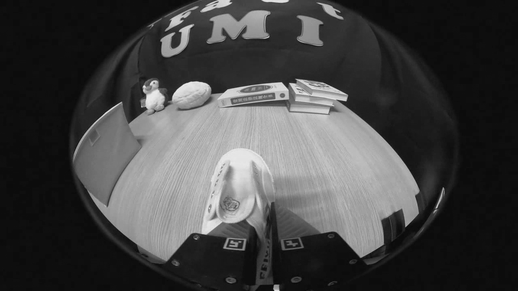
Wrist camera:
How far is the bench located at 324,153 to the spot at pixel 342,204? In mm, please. 139mm.
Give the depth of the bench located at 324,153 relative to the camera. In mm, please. 279mm.
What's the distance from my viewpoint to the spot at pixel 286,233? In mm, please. 82mm.
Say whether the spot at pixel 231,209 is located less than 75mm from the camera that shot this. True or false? False.
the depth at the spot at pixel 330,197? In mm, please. 195mm.
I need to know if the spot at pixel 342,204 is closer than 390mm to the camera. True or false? True.
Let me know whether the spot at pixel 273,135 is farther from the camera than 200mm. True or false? True.
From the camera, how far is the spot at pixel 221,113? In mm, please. 416mm.
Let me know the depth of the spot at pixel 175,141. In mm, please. 307mm.
